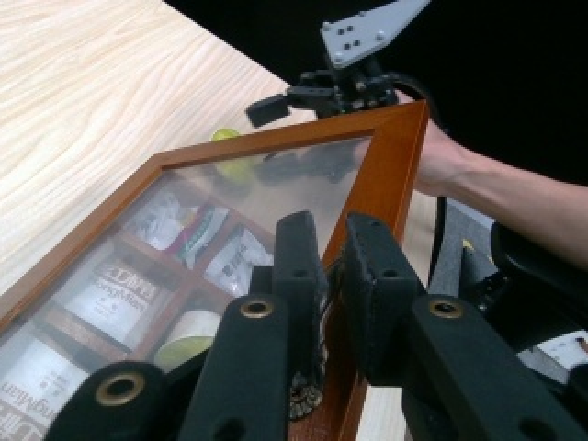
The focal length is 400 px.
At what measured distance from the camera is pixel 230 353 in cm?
6.2

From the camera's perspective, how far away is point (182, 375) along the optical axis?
2.74 inches

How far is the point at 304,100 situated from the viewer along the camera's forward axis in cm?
37.0

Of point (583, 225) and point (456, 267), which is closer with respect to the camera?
point (583, 225)

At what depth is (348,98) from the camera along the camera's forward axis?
1.101ft

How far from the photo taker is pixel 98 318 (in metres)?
0.196

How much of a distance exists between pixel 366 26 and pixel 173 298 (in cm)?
23.6

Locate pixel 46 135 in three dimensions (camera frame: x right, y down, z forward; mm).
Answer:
(-205, -71, 327)

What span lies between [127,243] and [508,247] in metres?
0.376

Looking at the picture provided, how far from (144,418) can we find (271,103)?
1.167 feet

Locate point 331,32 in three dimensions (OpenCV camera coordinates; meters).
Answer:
(0.029, -0.144, 0.304)

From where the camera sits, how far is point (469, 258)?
5.292 feet

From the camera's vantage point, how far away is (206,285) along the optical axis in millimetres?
188

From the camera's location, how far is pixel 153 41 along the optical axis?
455 millimetres

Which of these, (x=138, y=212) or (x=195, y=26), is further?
(x=195, y=26)

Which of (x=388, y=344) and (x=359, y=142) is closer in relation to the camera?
(x=388, y=344)

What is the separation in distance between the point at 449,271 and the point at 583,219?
117.2 cm
